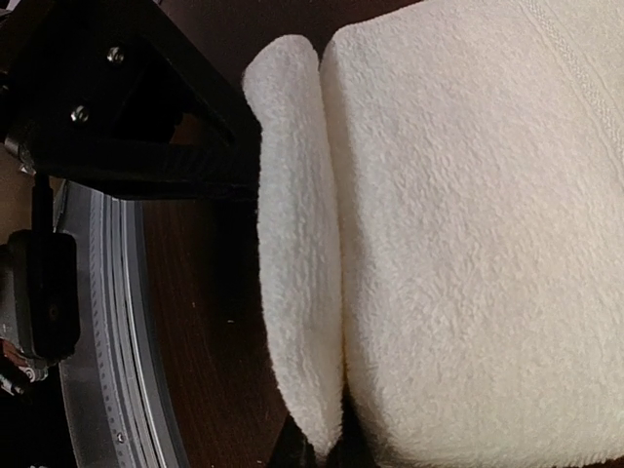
Question: Find the left/right offset of the towel at <451, 134> relative to the tips of the gripper. (Unit: millimetres) Format: JSON Use signs: + is right.
Answer: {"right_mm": 36}

Question: From the camera, how far is the towel at <451, 134>? (Unit: millimetres) Format: JSON
Answer: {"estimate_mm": 85}

Question: Up or down, going by the wrist camera, to point the end effector at the towel at <451, 134>? Format: JSON
Answer: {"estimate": "up"}

